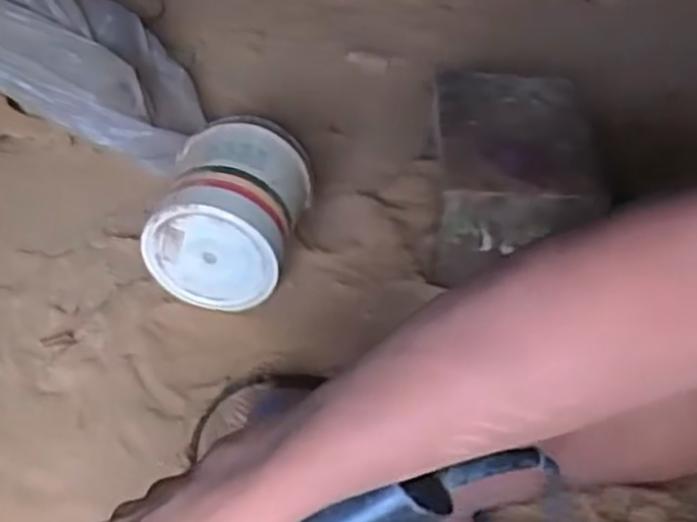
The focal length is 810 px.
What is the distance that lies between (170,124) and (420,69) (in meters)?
0.568

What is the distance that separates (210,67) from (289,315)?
0.691 meters

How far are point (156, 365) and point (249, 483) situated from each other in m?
0.638

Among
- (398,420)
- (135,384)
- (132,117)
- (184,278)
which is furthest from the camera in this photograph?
(132,117)

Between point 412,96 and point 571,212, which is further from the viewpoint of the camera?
point 412,96

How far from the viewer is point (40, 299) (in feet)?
3.325

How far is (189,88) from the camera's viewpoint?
54.62 inches

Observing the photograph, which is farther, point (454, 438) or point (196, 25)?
point (196, 25)

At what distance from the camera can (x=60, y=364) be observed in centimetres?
93.7

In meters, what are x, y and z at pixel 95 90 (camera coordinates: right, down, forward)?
(-0.379, -0.257, 1.159)

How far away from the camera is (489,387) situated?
337 mm

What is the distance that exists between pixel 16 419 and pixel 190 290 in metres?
0.275

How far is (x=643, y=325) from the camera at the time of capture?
32.7cm

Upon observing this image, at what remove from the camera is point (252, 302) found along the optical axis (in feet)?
3.425

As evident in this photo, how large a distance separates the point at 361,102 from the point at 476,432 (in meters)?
1.198

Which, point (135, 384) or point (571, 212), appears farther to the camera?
point (571, 212)

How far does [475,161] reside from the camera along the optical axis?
1.048 m

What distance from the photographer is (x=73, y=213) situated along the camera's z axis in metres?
1.133

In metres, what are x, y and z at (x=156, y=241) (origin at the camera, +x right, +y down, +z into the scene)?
(-0.242, -0.024, 0.995)

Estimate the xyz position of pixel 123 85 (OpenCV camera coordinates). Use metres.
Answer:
(-0.344, -0.269, 1.193)

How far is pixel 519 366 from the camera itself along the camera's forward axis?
1.096 feet

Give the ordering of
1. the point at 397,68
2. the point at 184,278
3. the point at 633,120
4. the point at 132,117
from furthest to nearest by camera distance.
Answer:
the point at 397,68, the point at 633,120, the point at 132,117, the point at 184,278

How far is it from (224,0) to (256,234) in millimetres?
895
